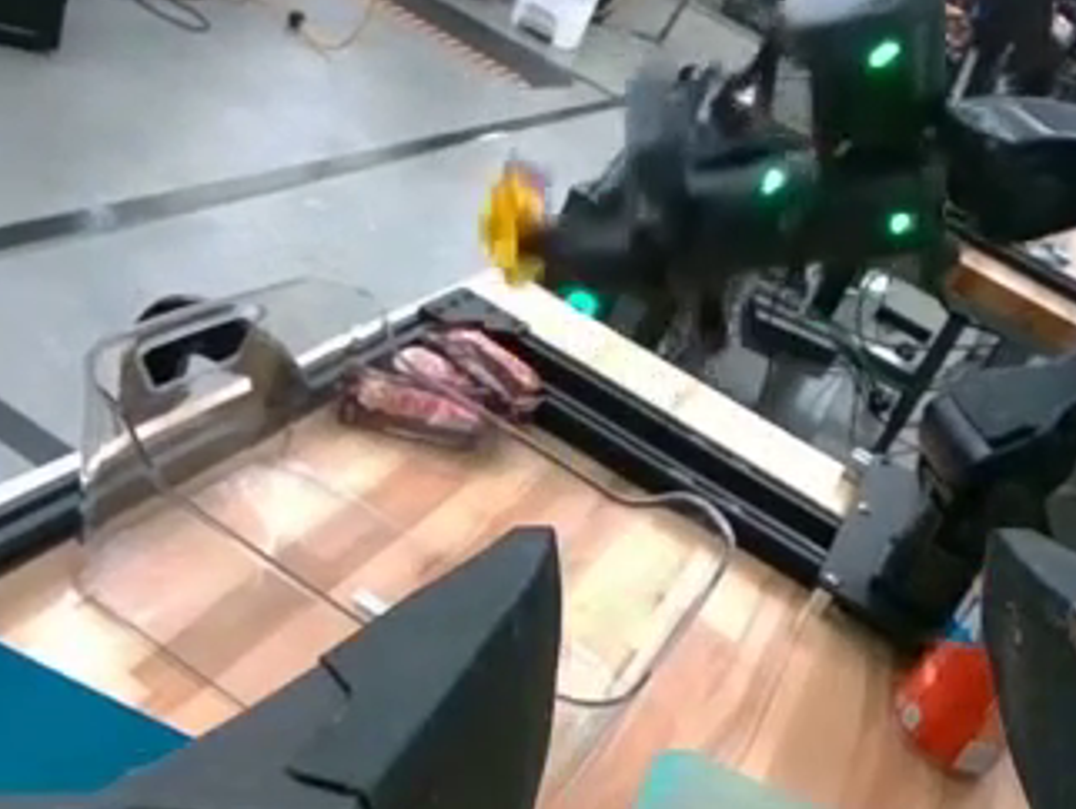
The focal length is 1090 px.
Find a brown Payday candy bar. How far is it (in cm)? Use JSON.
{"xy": [392, 406], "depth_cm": 64.0}
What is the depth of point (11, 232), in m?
2.21
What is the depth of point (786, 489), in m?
0.76
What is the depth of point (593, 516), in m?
0.66
